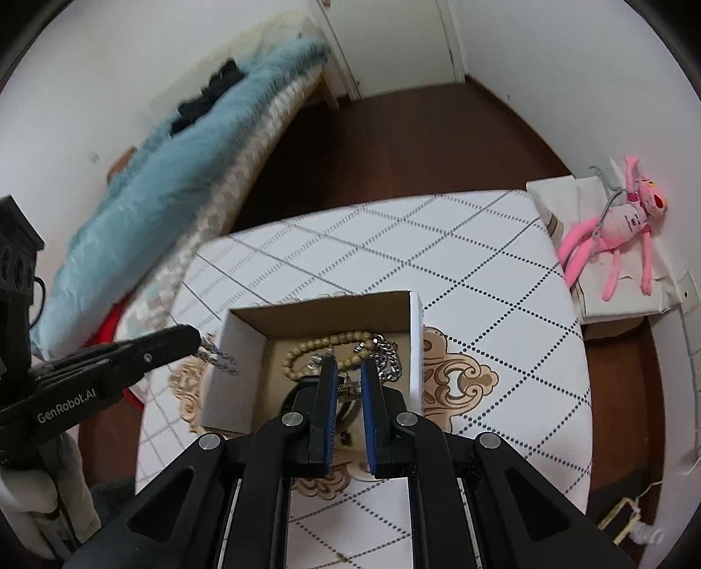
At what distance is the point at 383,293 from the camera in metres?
0.193

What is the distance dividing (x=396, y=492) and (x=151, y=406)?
14.14 inches

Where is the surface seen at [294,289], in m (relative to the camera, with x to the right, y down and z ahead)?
(-0.064, -0.010, 0.317)

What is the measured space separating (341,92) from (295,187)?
3.685 feet

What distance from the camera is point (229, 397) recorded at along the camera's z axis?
0.222 metres

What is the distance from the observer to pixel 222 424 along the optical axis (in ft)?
0.674

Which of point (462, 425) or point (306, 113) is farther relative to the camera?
point (306, 113)

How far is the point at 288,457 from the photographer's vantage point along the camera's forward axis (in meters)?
0.064

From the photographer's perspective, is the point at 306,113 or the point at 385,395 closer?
the point at 385,395

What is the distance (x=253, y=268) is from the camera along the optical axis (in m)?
0.362

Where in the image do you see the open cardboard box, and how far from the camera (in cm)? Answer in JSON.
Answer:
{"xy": [414, 350], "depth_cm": 16.5}

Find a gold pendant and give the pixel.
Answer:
[349, 394]

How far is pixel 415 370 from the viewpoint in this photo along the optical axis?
0.158 metres

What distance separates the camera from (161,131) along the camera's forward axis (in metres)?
1.203

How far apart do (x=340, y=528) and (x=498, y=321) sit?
234mm

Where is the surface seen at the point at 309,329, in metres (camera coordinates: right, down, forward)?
(-0.038, 0.031, 0.257)

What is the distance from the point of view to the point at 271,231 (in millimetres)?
390

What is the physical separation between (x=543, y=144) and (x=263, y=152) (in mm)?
1126

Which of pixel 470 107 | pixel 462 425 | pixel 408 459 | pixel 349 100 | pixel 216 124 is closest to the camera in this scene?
pixel 408 459
